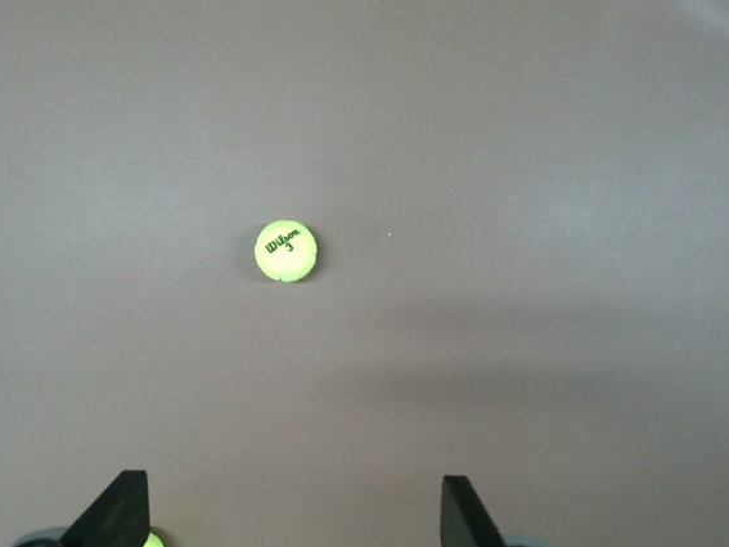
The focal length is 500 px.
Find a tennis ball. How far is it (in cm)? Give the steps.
Pixel: (287, 245)
Opposite edges: (255, 250), (316, 250)
Size in pixels = 316 - 255 = 61 px
True size ≈ 6.7 cm
Depth = focal length * true size / size in pixels = 500 * 6.7 / 61 = 54.9 cm
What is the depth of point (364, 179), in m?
0.587
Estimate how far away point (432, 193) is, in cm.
59.0
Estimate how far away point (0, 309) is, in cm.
60.4
